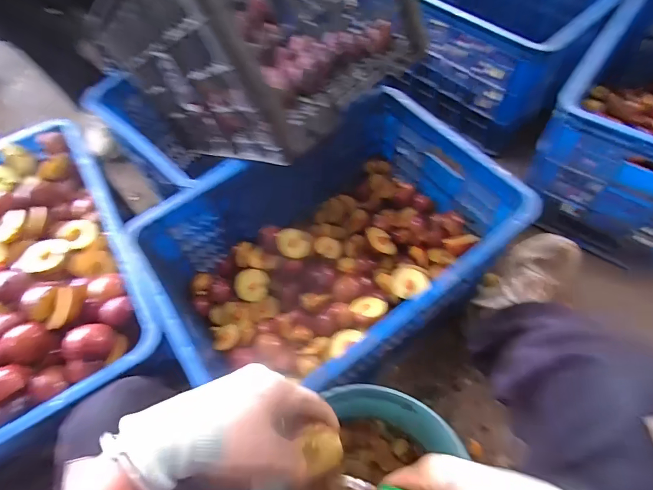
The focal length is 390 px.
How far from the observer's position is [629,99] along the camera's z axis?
0.87 meters

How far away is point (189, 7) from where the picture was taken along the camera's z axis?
0.44 meters

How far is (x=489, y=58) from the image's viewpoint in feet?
2.87

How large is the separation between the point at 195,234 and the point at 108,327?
0.715 ft

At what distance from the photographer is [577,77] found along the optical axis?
694mm

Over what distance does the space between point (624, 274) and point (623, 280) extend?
0.60 inches

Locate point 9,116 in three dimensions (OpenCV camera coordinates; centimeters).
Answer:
(-118.2, -48.1, 144.6)

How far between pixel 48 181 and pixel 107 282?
11.79 inches

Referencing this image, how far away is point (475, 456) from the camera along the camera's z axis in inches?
26.41

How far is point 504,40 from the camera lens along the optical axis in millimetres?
826

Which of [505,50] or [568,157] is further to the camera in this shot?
[505,50]

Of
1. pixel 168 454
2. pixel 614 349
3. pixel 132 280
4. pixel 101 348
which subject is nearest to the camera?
pixel 168 454

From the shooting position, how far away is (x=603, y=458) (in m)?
0.31

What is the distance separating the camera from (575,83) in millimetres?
687

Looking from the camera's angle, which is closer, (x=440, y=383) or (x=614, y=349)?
(x=614, y=349)

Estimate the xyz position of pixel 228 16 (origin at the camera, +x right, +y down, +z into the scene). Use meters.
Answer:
(-0.111, -0.260, 0.441)

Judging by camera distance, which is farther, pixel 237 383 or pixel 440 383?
pixel 440 383

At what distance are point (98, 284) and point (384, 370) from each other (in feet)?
1.64

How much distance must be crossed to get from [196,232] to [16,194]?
0.33 meters

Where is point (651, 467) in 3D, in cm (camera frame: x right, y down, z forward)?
(24.2, 16.6, 28.9)

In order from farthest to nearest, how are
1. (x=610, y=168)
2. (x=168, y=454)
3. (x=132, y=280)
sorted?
(x=610, y=168)
(x=132, y=280)
(x=168, y=454)

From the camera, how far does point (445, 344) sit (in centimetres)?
73.7

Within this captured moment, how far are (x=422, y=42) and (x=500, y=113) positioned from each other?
1.240 ft
